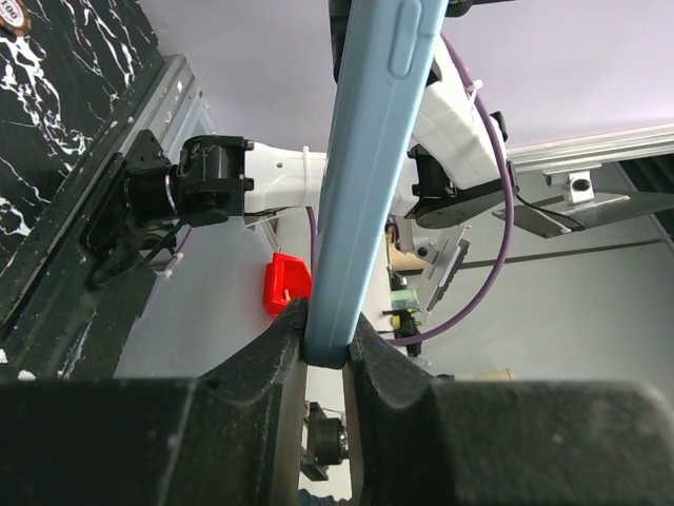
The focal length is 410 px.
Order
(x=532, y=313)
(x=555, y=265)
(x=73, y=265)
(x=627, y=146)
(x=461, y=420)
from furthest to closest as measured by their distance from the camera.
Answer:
(x=555, y=265), (x=532, y=313), (x=627, y=146), (x=73, y=265), (x=461, y=420)

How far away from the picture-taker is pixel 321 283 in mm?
90

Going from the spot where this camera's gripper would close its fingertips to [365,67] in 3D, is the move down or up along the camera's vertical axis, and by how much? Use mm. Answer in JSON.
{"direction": "up", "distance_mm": 48}

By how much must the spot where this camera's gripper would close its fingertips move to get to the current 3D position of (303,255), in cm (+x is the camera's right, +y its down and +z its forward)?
(-6.8, -2.0, 99.1)

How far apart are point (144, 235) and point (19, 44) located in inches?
8.28

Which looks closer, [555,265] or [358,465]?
[358,465]

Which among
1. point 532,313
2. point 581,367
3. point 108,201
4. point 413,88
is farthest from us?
point 532,313

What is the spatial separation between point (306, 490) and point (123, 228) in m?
0.93

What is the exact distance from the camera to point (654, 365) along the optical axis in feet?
7.77

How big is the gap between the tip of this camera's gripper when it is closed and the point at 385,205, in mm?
77

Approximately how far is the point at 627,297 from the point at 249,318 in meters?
2.78

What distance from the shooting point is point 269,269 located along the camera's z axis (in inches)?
35.33

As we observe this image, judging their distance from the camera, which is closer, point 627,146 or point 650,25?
point 650,25

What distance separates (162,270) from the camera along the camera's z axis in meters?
0.52

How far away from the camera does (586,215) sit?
68.6 centimetres

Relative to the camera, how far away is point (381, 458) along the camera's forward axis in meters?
0.06

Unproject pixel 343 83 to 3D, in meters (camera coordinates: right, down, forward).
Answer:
(0.002, -0.029, 0.070)

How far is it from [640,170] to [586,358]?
1.56 m

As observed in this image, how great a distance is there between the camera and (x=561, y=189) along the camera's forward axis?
0.78m

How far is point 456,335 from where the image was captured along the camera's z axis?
2666 mm

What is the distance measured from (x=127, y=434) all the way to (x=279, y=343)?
6.8 cm

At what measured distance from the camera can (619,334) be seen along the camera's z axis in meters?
2.50

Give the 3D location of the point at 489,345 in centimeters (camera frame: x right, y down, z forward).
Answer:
(100.8, 55.9, 259.1)

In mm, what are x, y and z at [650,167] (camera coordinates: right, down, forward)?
(2318, -644, 2940)

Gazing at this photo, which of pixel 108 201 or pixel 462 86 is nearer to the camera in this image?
pixel 462 86

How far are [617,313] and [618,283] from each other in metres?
0.24

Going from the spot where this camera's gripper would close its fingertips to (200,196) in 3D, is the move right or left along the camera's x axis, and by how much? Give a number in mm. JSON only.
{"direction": "left", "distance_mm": 132}
